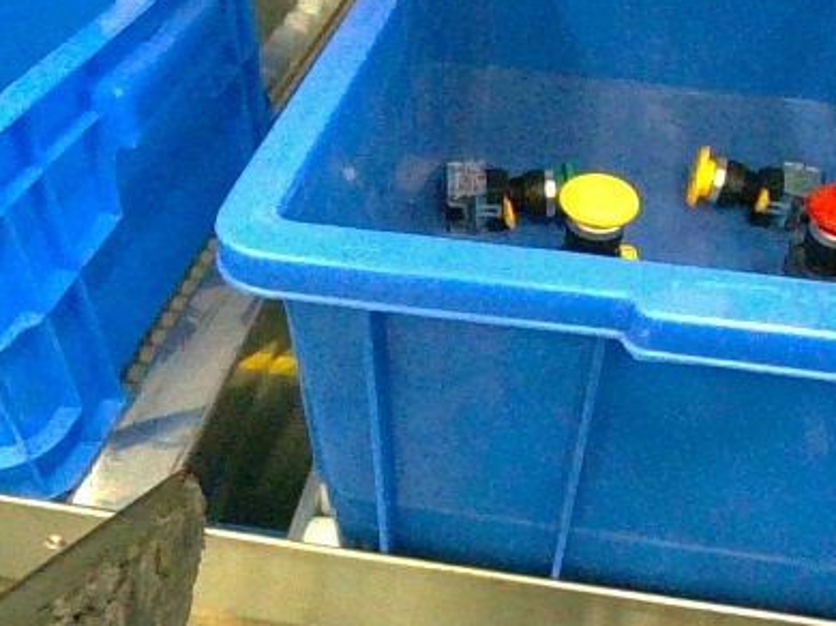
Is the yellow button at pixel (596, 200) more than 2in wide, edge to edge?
no
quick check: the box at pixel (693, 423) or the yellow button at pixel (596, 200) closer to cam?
the box
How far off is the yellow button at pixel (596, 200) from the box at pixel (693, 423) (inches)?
approximately 7.9in
